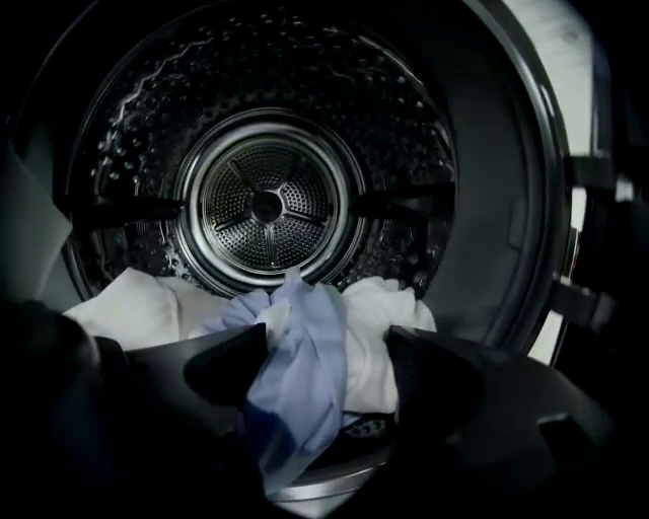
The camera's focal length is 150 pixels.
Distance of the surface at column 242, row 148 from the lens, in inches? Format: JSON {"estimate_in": 14.5}
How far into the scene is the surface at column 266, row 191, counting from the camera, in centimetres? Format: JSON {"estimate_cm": 42.5}
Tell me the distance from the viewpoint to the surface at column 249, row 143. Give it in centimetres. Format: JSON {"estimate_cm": 36.7}
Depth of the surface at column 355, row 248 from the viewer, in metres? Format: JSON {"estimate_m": 0.475}
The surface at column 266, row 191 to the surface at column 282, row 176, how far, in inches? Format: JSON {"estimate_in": 2.6}
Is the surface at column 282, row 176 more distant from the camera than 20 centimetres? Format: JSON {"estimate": true}
